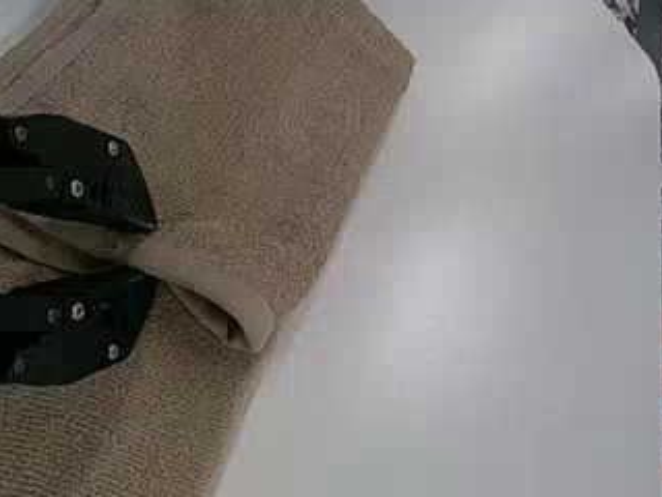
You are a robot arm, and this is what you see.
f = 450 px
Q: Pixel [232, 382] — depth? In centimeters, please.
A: Around 20 cm
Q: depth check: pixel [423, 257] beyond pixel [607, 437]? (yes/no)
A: No
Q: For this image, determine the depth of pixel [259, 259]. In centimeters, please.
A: Around 20 cm
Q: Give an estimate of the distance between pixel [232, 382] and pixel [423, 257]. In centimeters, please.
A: Around 15 cm
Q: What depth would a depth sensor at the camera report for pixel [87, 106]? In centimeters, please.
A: Around 19 cm
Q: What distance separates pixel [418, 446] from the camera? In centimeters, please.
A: Around 26 cm
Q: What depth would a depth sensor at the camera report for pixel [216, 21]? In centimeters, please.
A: Around 24 cm
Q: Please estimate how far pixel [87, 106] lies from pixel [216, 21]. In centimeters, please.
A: Around 9 cm
